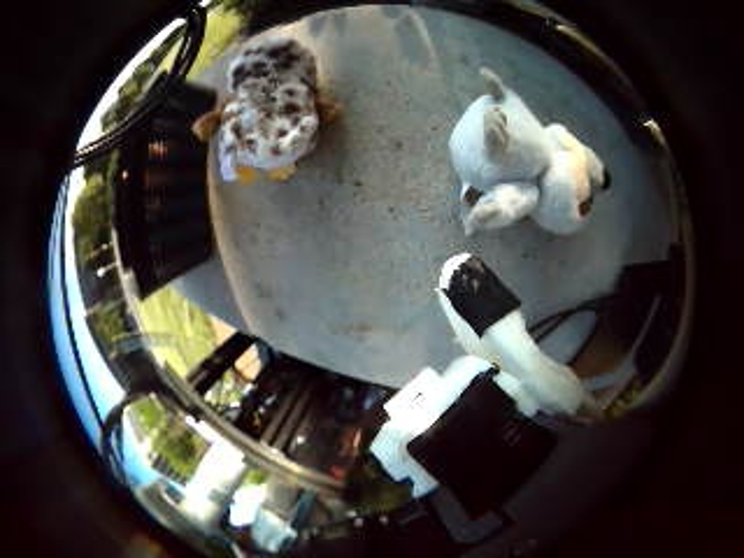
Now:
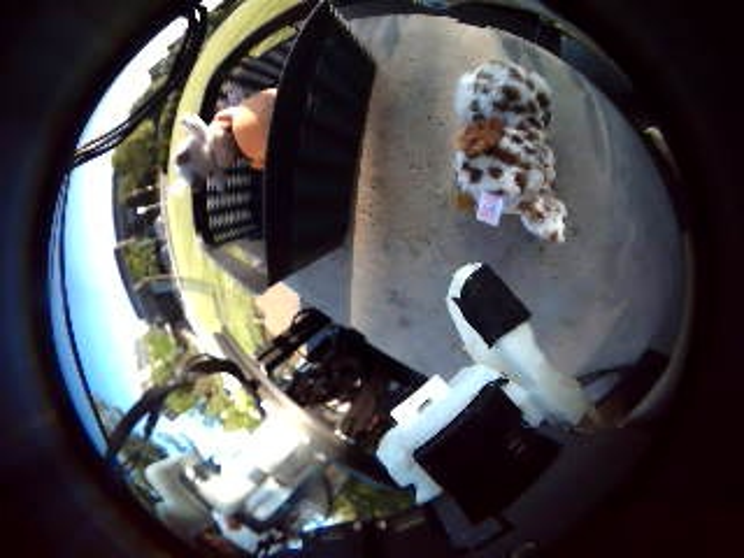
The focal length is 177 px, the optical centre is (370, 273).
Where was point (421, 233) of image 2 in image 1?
[252, 218]
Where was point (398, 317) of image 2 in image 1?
[274, 310]
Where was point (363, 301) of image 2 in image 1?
[247, 302]
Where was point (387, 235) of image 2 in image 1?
[234, 232]
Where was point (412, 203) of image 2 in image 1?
[240, 195]
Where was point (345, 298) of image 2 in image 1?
[235, 305]
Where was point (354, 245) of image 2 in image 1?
[220, 250]
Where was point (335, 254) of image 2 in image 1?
[214, 264]
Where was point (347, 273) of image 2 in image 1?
[226, 278]
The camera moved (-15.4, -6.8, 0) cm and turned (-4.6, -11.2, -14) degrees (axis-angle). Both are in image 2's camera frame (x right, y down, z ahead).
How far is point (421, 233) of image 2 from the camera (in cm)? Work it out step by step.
Same point in image 1: (252, 218)
Lens distortion: too large to triangulate
Depth by eye ≈ 21.4 cm
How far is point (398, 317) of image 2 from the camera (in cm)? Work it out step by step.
Same point in image 1: (274, 310)
Lens distortion: too large to triangulate
Depth by eye ≈ 28.6 cm
